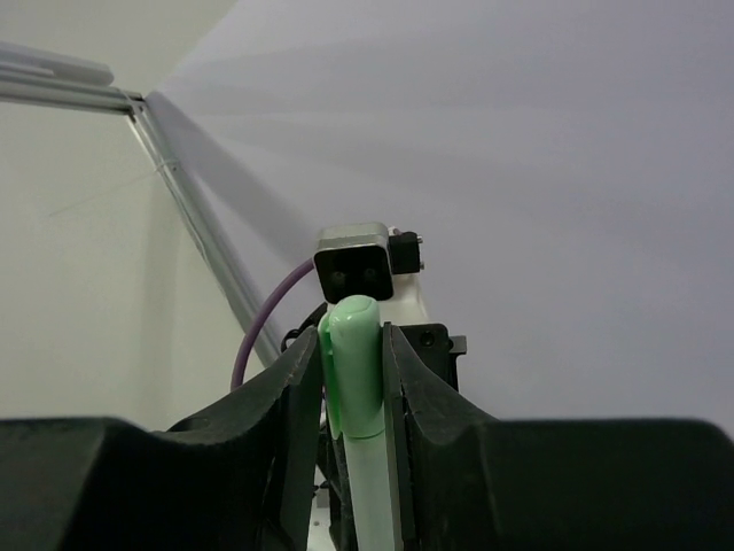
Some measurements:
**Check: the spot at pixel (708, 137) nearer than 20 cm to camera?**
no

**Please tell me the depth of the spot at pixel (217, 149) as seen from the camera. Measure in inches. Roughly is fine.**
approximately 24 in

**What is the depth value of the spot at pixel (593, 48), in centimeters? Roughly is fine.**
approximately 48 cm

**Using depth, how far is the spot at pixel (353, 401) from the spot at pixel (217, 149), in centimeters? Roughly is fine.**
approximately 55 cm

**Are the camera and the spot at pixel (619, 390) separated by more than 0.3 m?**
yes

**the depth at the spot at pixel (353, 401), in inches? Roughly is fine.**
approximately 5 in

